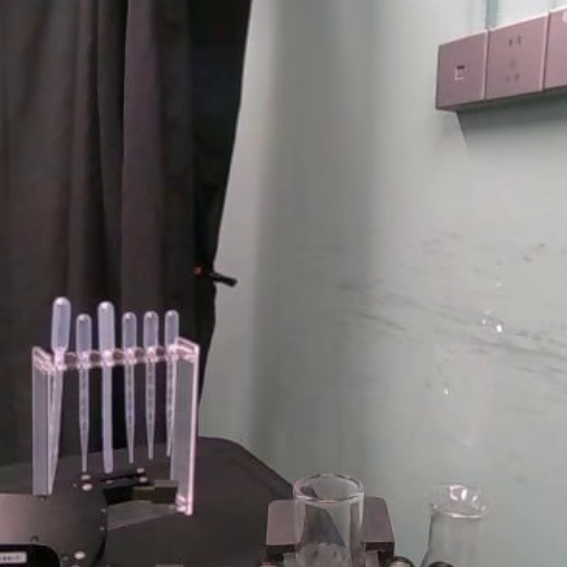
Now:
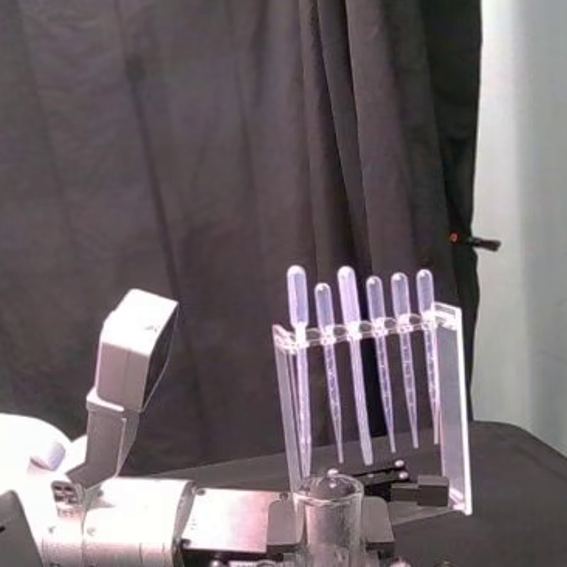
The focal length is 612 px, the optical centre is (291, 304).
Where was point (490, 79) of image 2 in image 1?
[244, 136]
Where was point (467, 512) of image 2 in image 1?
[188, 513]
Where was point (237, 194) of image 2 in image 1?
out of view
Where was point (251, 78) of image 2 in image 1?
[20, 88]
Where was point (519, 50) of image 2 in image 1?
[270, 119]
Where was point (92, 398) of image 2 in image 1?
out of view
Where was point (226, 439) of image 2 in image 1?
out of view
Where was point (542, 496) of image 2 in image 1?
[247, 498]
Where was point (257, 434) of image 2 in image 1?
out of view
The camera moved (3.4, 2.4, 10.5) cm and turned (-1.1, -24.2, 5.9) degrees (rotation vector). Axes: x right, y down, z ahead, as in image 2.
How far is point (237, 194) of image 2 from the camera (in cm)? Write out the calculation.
Same point in image 1: out of view, so can't triangulate
Depth ~ 116.7 cm
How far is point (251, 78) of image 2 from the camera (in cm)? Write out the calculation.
Same point in image 1: (20, 88)
Lens distortion: small
Corrected for the turn = (20, 88) rotated by (1.1, 24.2, -5.9) degrees = (274, 109)
Parallax in y = 109 - 78 = 31 px
Pixels from centre = 109 - 304 = -195 px
Depth = (focal length * move down - pixels from centre * move ahead) / parallax = (612 * 2.4 - (-195) * 10.5) / 31 = (1468.8 - (-2047.5)) / 31 = 3516.3 / 31 = 113.4 cm
